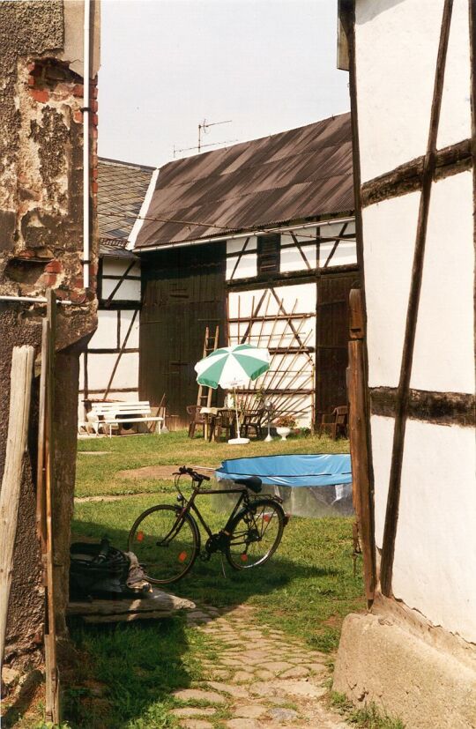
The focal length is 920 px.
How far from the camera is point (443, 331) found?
458 cm

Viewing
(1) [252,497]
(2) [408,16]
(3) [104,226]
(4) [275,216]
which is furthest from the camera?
(3) [104,226]

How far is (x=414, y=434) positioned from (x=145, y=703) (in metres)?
2.22

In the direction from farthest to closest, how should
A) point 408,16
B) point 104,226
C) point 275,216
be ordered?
point 104,226 > point 275,216 > point 408,16

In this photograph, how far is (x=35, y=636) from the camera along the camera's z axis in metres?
5.37

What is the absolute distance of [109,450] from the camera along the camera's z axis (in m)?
20.0

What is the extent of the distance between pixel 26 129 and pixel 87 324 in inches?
48.0

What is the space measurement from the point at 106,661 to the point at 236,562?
10.6ft

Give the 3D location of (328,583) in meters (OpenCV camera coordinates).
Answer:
(0.80, 1.94, 8.14)

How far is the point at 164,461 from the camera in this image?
17375 mm

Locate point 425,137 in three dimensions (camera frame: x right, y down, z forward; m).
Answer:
(0.97, -1.17, 4.78)

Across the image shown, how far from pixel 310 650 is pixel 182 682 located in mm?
1132

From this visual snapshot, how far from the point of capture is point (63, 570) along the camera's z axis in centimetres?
573

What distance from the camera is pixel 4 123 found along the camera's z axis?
5.42 metres

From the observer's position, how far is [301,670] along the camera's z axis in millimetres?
6047

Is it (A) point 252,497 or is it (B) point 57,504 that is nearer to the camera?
(B) point 57,504

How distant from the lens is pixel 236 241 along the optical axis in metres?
22.7

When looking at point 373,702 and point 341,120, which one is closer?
point 373,702

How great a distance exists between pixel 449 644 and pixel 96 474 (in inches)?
458

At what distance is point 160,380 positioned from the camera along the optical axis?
2503cm

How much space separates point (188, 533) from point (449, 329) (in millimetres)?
6558

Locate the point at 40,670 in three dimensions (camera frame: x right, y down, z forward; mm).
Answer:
(-1144, 1768, 5328)

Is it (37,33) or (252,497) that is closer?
(37,33)
